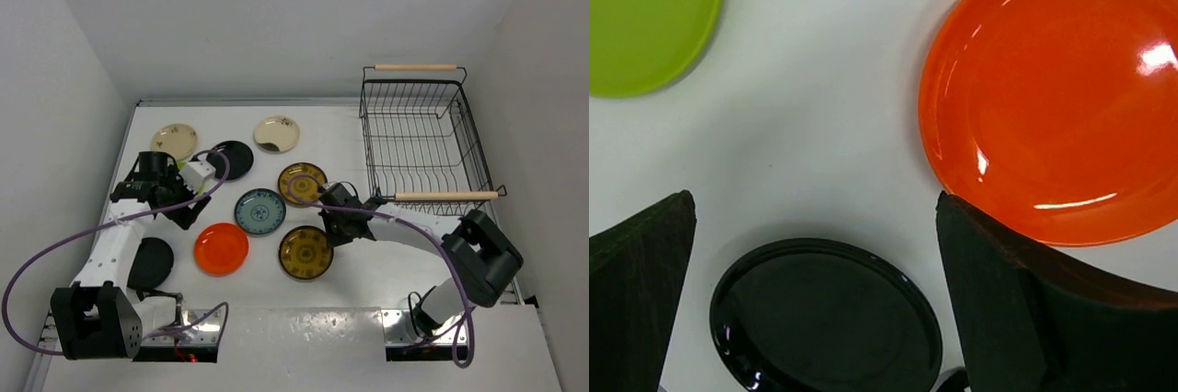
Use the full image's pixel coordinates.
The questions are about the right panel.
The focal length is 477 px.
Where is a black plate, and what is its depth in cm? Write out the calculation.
Location: (825, 334)
Opposite edges: (714, 295), (941, 371)
Apparent span = √((941 − 714)² + (371 − 295)²) = 239 px
True span ≈ 15.1 cm
Depth = focal length × true span ÷ apparent span = 477 × 15.1 ÷ 239 = 30.1 cm
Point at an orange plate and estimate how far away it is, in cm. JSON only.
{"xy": [1074, 86], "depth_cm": 22.9}
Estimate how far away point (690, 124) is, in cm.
28.0
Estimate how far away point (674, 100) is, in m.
0.276
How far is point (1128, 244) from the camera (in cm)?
25.7
